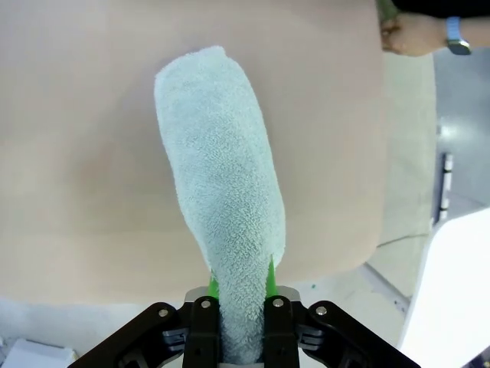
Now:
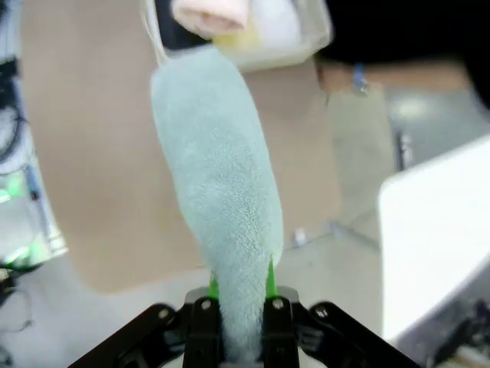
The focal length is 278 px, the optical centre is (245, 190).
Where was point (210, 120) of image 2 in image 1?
moved
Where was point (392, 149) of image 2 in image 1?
[434, 171]
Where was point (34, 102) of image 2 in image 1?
out of view
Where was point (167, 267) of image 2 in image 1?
[74, 286]
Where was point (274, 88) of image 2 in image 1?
[300, 19]
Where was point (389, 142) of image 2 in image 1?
[432, 162]
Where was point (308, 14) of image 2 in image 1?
out of view
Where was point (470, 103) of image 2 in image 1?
out of view
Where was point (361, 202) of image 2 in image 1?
[388, 224]
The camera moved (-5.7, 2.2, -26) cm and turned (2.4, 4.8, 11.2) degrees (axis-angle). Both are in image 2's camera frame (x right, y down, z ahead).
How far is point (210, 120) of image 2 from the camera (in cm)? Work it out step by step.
Same point in image 1: it moved, so can't triangulate
Depth ≈ 15.2 cm
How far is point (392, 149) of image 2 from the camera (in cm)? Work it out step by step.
Same point in image 1: (434, 171)
Lens distortion: too large to triangulate
Depth ≈ 177.8 cm
